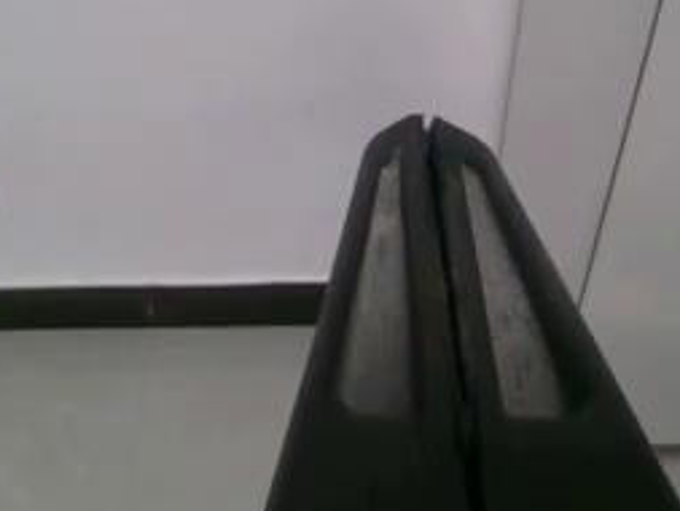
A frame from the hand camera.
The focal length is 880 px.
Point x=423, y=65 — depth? 70.8cm.
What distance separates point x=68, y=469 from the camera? 81.0cm.
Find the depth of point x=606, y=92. 49.1cm.
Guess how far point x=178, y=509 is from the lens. 79.1cm.
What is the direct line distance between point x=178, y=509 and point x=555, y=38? 51.6cm.
